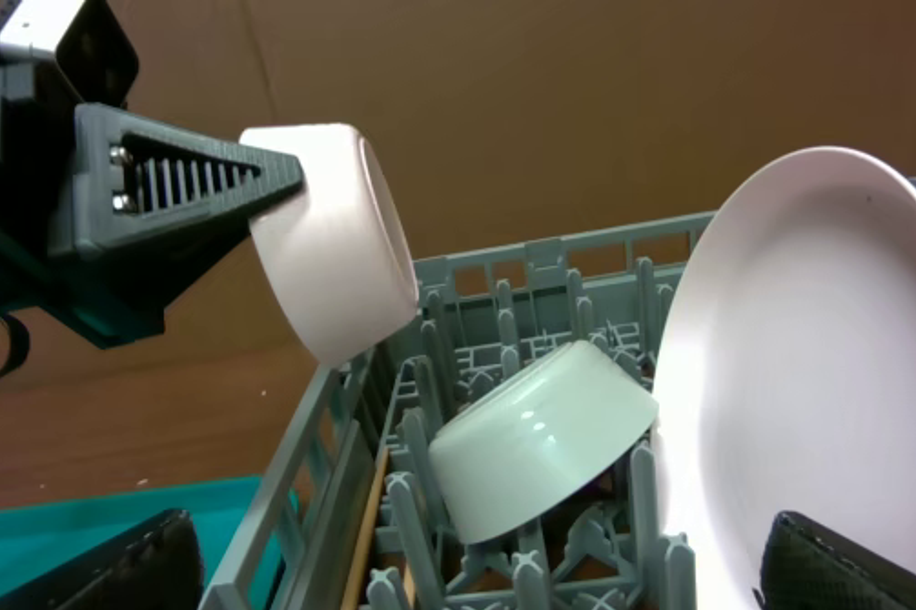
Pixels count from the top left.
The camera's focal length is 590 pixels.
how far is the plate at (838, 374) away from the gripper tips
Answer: 17.4 cm, roughly.
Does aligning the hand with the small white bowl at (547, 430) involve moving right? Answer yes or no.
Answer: Yes.
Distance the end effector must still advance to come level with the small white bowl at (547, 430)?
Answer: Something like 12.8 cm.
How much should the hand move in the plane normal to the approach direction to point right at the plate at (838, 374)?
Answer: To line the gripper up with the plate at (838, 374) in its own frame, it should move 12.8 cm to the right and 3.2 cm down.
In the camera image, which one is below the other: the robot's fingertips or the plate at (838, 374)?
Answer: In the camera image, the robot's fingertips are below the plate at (838, 374).
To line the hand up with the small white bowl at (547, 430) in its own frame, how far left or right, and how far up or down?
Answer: Go 2.7 cm to the right and 6.7 cm down.
